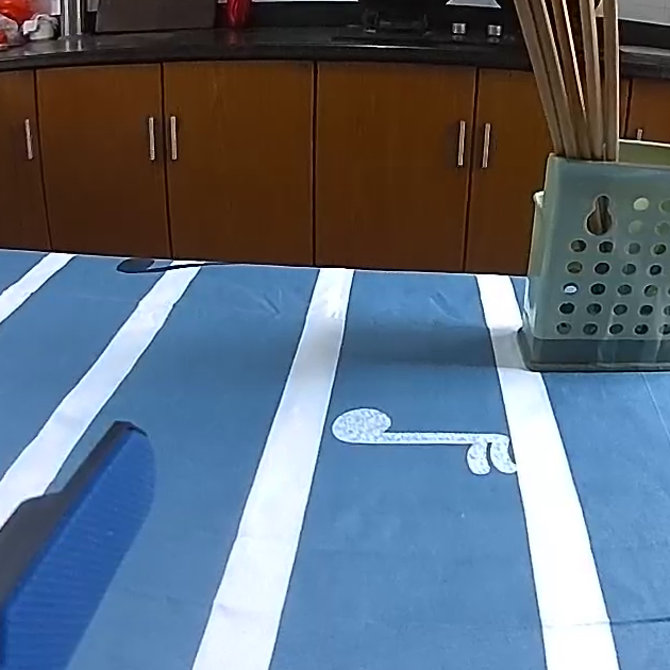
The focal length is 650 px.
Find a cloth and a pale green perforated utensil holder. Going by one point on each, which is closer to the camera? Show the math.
Cloth: pixel (425, 641), depth ≈ 21.9 cm
Pale green perforated utensil holder: pixel (632, 238), depth ≈ 38.9 cm
Depths: 21.9 < 38.9
Answer: cloth
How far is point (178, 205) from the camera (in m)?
1.57
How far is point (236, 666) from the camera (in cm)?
19.9
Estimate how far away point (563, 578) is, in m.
0.25
